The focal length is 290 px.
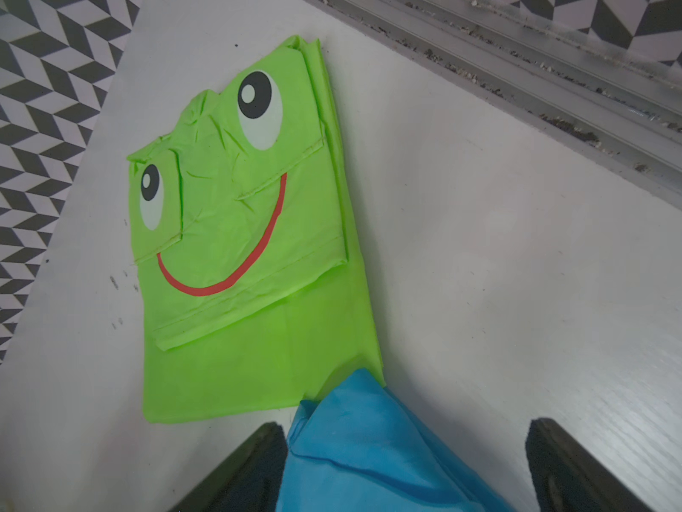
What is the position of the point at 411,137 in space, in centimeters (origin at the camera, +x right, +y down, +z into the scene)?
(4.4, -6.7, 17.1)

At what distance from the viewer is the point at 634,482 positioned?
0.344ft

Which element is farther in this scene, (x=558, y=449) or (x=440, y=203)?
(x=440, y=203)

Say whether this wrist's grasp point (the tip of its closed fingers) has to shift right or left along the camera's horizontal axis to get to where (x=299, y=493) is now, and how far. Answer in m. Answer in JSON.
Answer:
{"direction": "left", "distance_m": 0.039}

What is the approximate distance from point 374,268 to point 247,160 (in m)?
0.122

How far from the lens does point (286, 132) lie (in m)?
0.202

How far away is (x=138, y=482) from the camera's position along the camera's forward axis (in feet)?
0.902

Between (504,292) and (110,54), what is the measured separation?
497 mm

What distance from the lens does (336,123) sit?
0.191m

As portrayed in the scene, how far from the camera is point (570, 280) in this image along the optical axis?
0.125 metres

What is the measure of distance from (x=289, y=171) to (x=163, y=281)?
149 mm

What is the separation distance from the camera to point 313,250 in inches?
7.09

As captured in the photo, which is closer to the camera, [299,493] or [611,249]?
[611,249]

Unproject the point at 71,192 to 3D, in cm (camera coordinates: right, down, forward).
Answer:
(-33.7, -7.4, 40.9)

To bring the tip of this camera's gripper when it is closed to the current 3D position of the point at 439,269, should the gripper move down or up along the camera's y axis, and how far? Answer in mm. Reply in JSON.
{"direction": "up", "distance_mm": 46}

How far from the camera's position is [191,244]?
24.6 cm

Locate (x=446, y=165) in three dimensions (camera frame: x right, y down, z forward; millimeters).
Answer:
(62, -48, 159)

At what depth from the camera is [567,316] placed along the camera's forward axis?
124 mm

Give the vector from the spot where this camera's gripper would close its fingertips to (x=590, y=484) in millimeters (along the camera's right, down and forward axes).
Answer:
(39, -5, -35)

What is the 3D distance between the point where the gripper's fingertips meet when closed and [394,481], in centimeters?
6.6

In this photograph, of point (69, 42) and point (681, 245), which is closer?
point (681, 245)

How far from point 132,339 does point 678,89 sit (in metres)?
0.437

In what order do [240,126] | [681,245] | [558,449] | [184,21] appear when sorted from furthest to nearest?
[184,21] > [240,126] > [681,245] > [558,449]

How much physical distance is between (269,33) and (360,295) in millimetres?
219

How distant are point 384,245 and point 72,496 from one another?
16.39 inches

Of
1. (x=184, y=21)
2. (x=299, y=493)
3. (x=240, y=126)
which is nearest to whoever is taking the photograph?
(x=299, y=493)

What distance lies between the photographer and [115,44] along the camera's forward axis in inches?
15.05
